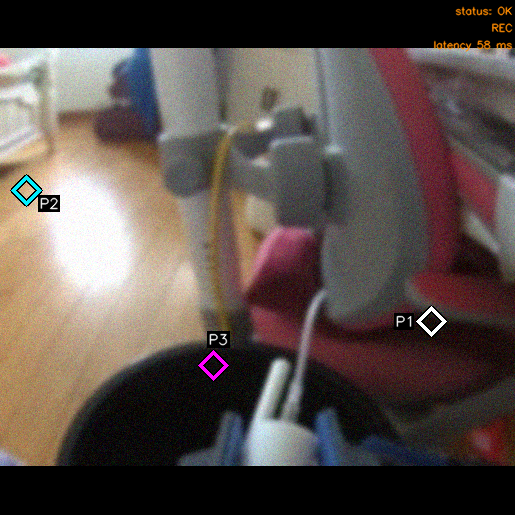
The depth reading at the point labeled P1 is 38 cm.
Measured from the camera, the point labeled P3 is 32 cm away.
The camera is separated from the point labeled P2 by 164 cm.
